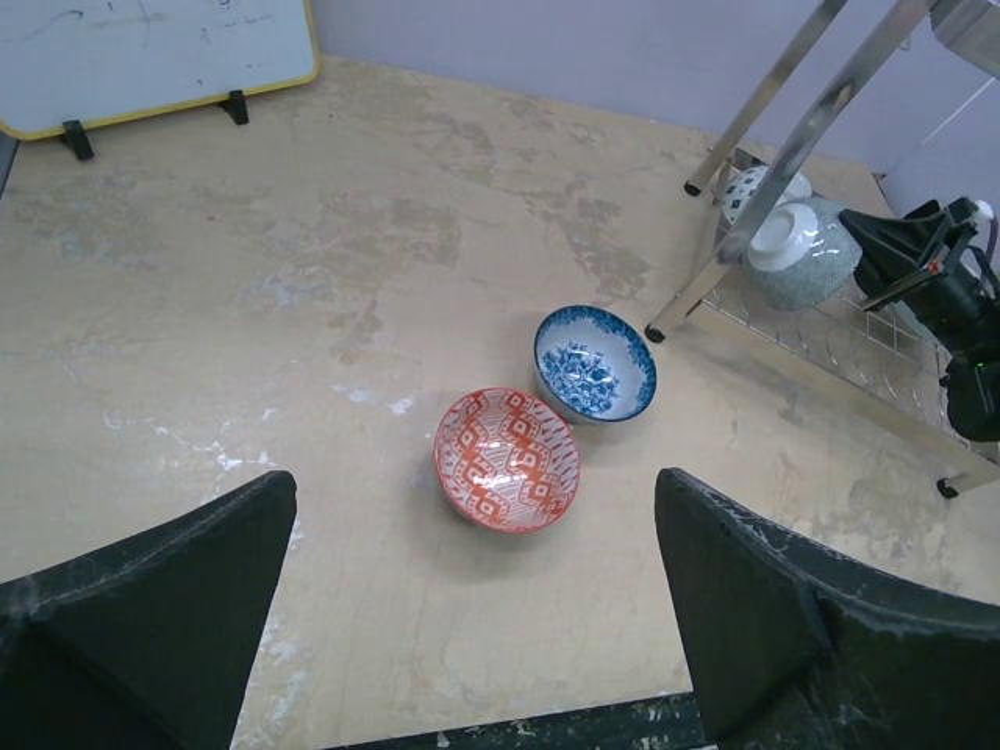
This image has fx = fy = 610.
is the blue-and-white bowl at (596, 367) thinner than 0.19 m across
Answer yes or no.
yes
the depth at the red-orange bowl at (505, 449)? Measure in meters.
0.518
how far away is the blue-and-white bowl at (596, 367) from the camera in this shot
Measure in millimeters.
590
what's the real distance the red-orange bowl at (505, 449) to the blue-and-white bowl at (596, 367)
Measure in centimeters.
13.3
